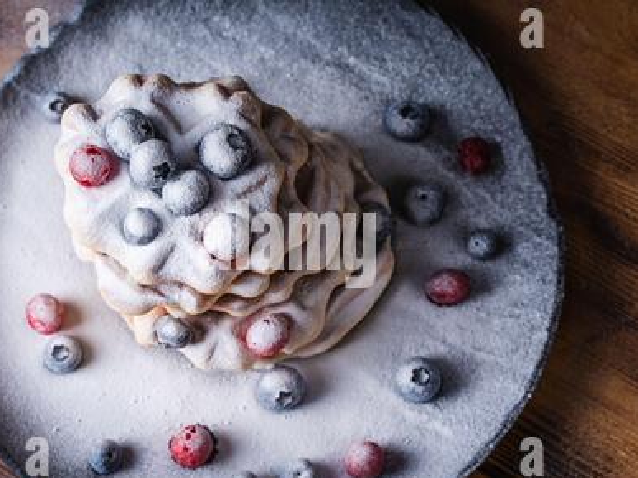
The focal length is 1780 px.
camera depth of the blueberry located at <226, 152>	487 mm
the blueberry located at <226, 152> width across	15 mm
width (the frosted cranberry located at <93, 165>)	13 mm
